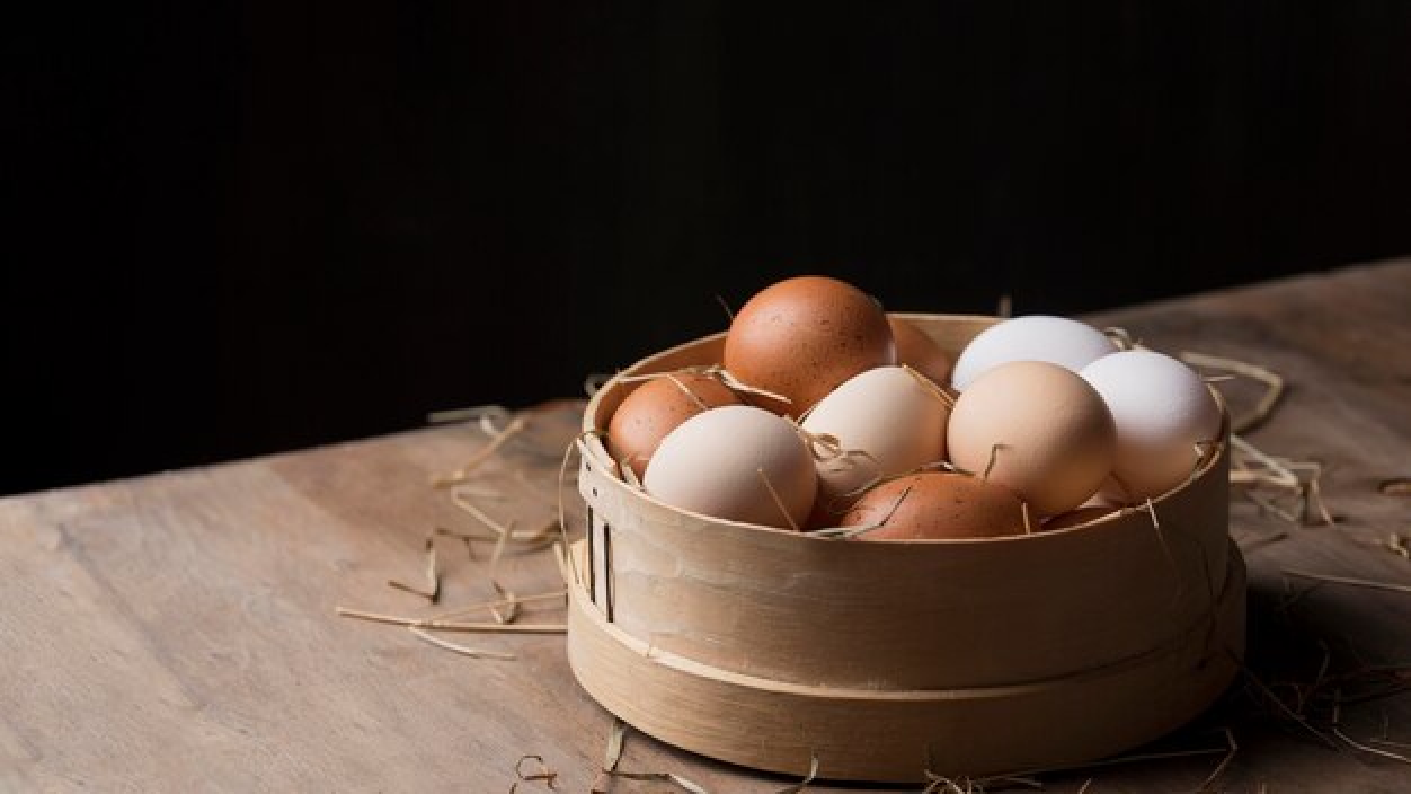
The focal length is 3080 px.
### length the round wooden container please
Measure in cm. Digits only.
18.7

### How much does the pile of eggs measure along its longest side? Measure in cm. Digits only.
17.8

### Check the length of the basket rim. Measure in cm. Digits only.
18.6

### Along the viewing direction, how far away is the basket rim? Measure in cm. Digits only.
90.6

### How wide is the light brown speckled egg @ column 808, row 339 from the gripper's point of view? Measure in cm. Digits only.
3.8

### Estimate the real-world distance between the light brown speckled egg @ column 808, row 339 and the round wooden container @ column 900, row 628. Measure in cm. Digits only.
13.1

